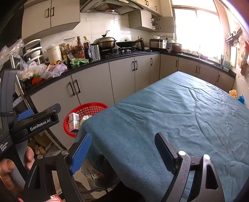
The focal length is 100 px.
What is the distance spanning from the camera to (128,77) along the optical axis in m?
1.142

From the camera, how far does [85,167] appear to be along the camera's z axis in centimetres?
28.3

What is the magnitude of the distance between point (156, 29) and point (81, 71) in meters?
2.050

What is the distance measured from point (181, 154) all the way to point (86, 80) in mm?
853

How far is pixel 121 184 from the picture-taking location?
0.333 m

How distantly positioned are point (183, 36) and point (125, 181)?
2.399 meters

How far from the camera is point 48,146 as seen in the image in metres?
0.806

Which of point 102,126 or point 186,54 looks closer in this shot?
point 102,126

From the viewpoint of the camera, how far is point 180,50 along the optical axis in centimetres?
138.3

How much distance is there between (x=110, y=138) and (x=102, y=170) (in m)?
0.194

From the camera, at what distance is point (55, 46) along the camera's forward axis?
607 mm

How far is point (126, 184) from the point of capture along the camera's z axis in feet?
0.473

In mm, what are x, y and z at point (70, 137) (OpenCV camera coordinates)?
(-556, 321, 879)

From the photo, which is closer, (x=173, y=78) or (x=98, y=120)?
(x=98, y=120)

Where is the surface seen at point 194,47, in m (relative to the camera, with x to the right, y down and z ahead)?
(1.469, -1.229, 1.248)

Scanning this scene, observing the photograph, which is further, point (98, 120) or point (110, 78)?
point (110, 78)

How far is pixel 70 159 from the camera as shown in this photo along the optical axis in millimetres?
64
